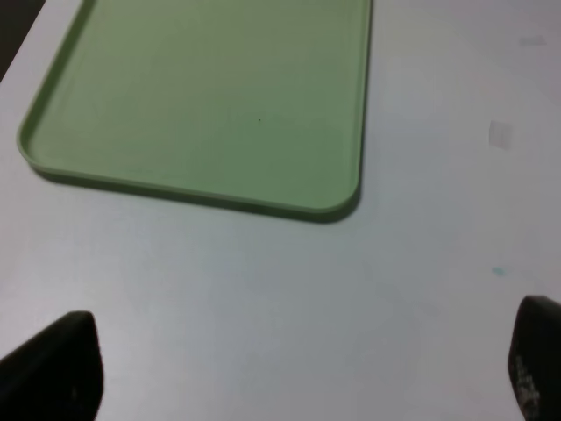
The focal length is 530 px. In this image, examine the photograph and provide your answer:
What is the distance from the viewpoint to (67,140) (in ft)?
1.418

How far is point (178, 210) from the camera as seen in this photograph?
1.344 feet

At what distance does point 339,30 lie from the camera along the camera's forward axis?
51.6cm

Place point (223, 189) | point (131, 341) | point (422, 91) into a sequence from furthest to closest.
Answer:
point (422, 91) → point (223, 189) → point (131, 341)

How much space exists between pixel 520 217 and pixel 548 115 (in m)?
0.125

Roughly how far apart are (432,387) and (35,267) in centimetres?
28.3

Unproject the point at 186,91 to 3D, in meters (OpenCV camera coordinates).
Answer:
(-0.073, -0.102, 0.466)

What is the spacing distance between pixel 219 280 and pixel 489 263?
204mm

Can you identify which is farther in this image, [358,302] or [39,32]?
[39,32]

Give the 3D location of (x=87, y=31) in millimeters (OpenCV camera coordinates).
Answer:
(-168, -163, 497)

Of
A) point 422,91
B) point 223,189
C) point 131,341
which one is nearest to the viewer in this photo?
point 131,341

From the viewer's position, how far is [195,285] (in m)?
0.378

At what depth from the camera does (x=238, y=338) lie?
14.19 inches

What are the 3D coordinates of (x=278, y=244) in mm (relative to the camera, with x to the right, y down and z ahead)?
(6, 27, 400)

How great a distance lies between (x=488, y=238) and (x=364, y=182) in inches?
4.15

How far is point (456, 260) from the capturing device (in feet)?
1.326

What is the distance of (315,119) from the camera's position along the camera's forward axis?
458mm

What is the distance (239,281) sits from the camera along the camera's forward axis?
382 mm

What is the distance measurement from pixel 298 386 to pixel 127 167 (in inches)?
8.30

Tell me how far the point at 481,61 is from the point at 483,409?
0.330 m

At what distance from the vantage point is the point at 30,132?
431 mm

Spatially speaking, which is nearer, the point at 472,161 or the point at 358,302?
the point at 358,302
